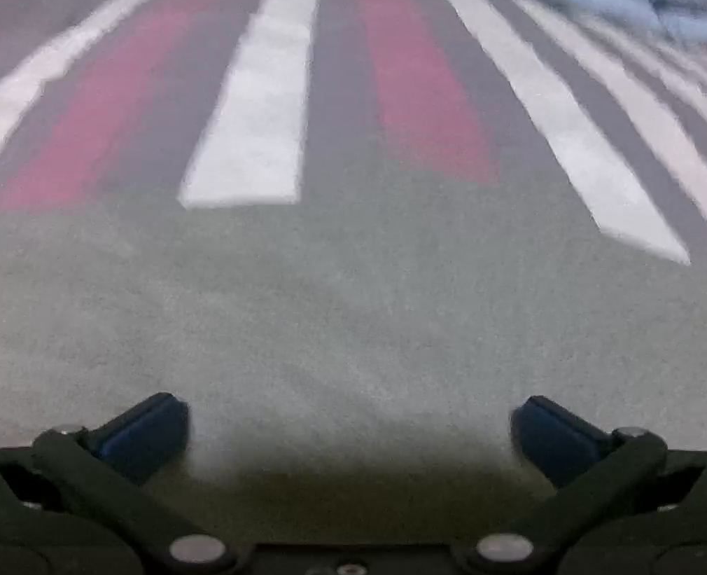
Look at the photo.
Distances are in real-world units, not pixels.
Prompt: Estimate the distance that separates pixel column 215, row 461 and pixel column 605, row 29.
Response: It's about 67.3 cm.

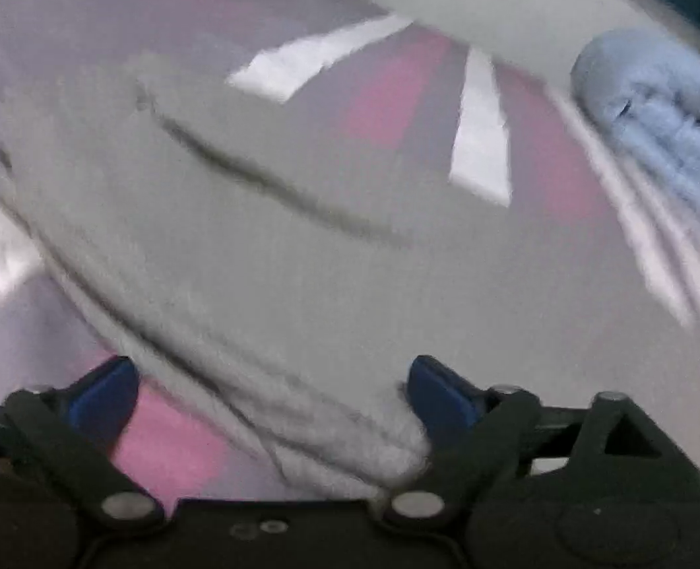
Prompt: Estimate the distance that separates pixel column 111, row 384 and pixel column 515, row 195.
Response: It's about 34.8 cm.

